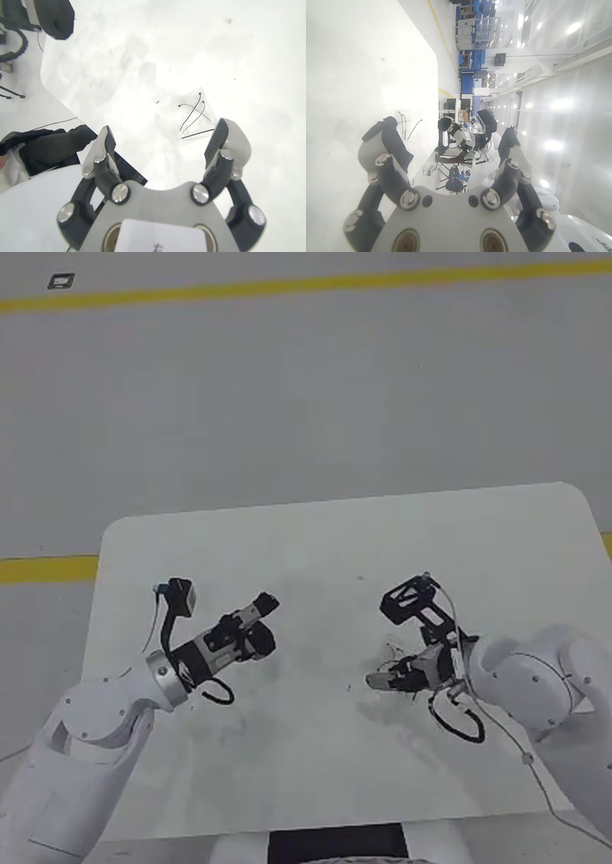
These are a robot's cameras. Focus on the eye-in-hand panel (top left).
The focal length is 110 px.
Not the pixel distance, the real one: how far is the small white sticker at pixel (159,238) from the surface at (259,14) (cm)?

31.5 centimeters

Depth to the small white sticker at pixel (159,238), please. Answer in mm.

44 millimeters

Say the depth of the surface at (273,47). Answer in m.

0.182 meters

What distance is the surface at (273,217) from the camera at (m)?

0.215 meters

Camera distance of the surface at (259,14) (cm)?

18.2 centimeters

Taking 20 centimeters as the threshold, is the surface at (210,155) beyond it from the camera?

Nope

